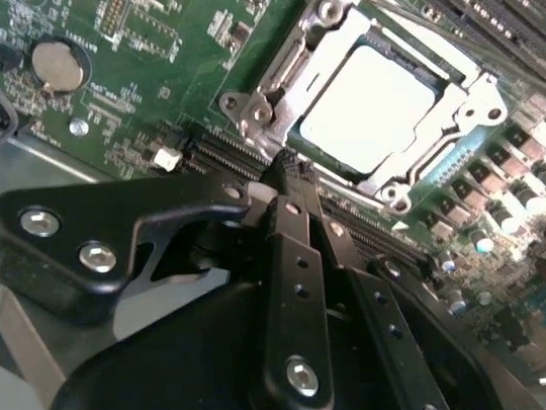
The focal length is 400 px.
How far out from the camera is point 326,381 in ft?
0.210

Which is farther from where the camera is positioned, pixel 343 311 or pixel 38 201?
pixel 343 311

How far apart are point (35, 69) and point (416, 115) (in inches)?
6.01

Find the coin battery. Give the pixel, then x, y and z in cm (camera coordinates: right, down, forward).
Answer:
[59, 65], at (-8.4, -5.5, 15.4)

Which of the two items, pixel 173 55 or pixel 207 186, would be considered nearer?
pixel 207 186

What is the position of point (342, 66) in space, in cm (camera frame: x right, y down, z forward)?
(2.6, -5.2, 15.1)

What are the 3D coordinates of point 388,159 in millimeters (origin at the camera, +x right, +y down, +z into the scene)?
(49, -20, 173)

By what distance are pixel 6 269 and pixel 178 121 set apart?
118 millimetres

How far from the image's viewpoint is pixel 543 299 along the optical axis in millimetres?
222

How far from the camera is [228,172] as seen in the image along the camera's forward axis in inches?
7.24

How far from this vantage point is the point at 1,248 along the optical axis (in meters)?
0.064

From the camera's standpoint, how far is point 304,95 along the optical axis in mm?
158

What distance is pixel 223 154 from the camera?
0.178 meters

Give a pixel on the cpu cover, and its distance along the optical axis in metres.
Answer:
(283,58), 0.152 metres

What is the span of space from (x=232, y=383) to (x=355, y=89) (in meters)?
0.123

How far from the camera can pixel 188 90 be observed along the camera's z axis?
165mm

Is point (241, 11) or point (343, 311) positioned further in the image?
point (241, 11)

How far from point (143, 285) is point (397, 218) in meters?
0.141

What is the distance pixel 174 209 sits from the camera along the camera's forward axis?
9.2 centimetres
